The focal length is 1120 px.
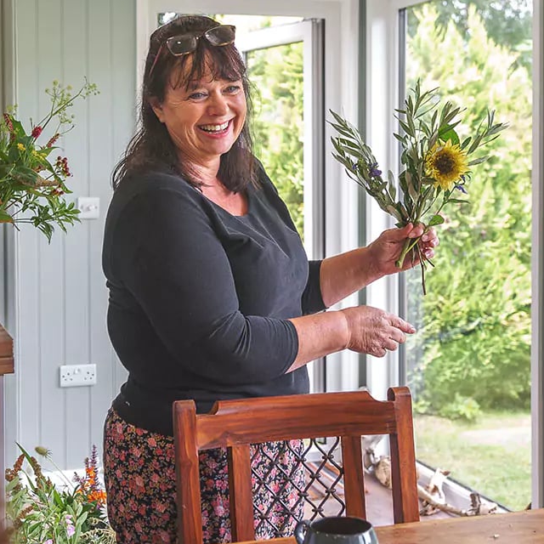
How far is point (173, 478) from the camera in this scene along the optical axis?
2045 mm

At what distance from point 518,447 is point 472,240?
80cm

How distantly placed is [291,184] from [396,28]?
0.83 metres

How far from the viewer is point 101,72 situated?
4560 mm

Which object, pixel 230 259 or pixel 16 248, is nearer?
pixel 230 259

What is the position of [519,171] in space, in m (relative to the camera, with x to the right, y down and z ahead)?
(0.88, -0.36, 3.99)

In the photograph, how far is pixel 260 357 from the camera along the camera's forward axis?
2040mm

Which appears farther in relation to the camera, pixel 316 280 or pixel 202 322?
pixel 316 280

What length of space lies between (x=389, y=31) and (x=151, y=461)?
317 centimetres

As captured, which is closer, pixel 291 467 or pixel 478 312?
pixel 291 467

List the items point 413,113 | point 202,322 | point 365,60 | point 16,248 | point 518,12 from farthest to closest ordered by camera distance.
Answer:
1. point 365,60
2. point 518,12
3. point 16,248
4. point 413,113
5. point 202,322

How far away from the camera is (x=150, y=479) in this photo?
206 centimetres

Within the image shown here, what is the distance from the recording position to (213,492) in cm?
201

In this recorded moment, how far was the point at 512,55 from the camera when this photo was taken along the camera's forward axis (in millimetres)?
4019

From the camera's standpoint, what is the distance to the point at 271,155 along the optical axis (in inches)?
198

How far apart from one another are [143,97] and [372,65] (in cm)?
267

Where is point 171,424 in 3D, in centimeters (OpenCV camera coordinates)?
(-19, 28, 206)

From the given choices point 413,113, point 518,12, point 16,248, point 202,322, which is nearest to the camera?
point 202,322

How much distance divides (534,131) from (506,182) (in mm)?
391

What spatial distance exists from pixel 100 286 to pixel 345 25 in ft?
5.06

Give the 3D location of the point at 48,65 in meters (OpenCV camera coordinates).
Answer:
(-0.89, -0.82, 4.48)

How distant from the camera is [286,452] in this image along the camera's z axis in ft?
6.69

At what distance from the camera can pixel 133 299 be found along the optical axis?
2.09 meters
